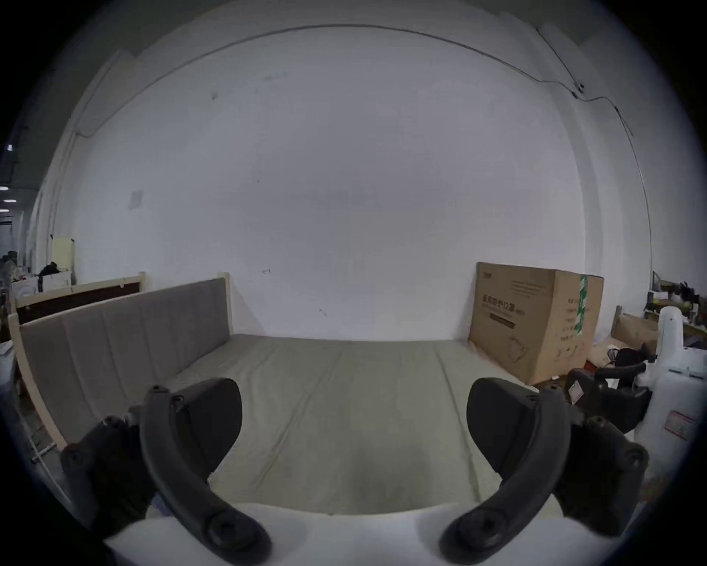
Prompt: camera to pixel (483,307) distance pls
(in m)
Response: Seen from the camera, pixel (483,307) lies at a depth of 1.061m.

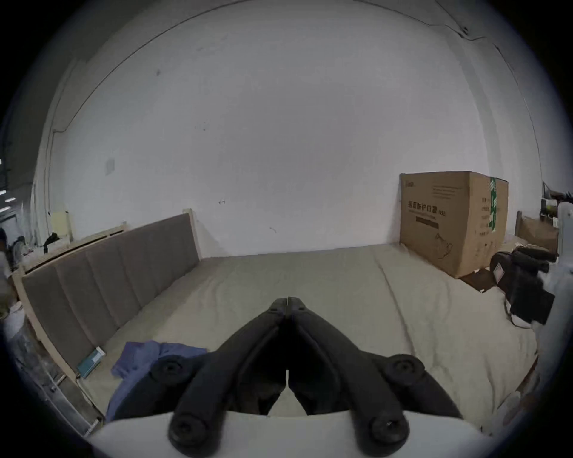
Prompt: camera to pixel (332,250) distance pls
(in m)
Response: Seen from the camera, pixel (332,250) lies at a depth of 1.084m.

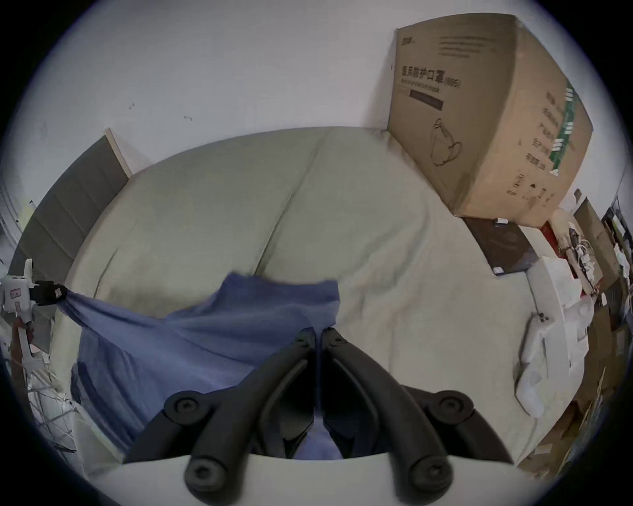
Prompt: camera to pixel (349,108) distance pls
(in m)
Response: Seen from the camera, pixel (349,108) lies at a depth of 0.631m.

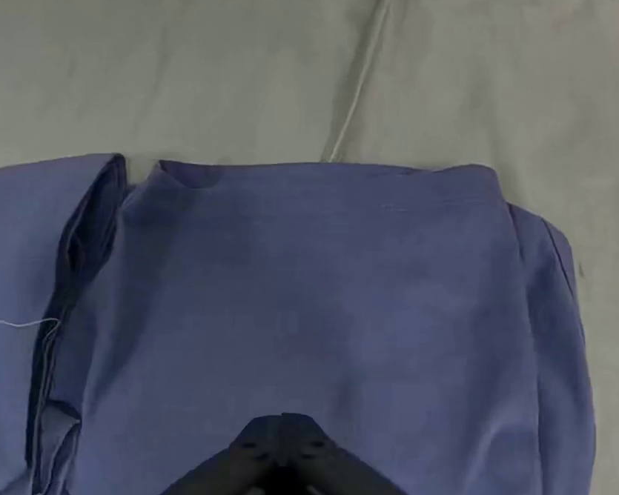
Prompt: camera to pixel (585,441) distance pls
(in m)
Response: Seen from the camera, pixel (585,441) lies at a depth of 0.142m.

